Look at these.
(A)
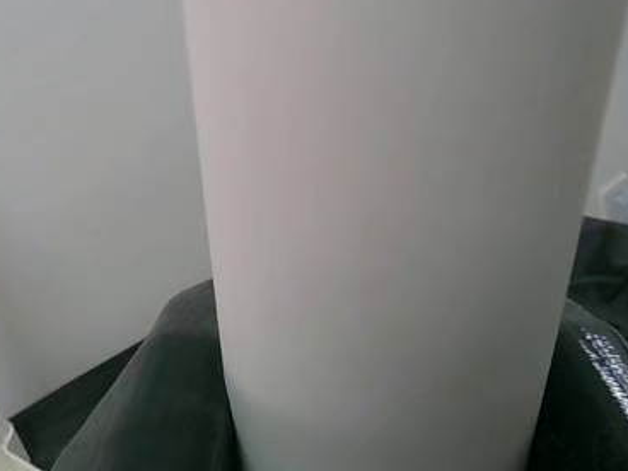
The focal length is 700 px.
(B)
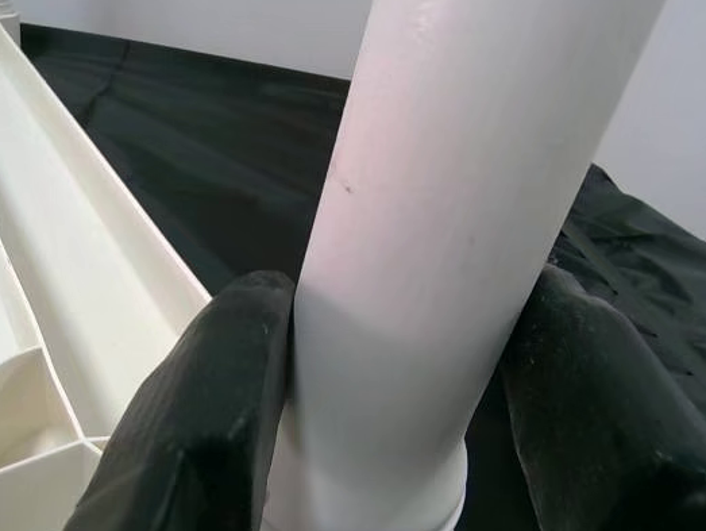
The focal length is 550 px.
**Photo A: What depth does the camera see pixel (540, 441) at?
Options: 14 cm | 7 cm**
7 cm

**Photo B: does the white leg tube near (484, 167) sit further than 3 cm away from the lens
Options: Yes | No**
Yes

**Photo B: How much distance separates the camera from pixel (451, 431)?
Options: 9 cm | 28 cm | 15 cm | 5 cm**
9 cm

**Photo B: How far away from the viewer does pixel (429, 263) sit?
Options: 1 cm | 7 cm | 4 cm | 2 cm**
7 cm

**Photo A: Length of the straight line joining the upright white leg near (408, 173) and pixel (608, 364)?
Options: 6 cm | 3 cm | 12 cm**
3 cm

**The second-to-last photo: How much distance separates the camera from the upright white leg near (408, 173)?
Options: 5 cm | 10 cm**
5 cm

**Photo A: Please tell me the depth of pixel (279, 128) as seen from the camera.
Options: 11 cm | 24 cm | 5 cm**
5 cm

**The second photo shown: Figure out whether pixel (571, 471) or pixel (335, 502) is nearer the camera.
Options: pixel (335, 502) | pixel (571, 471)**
pixel (571, 471)

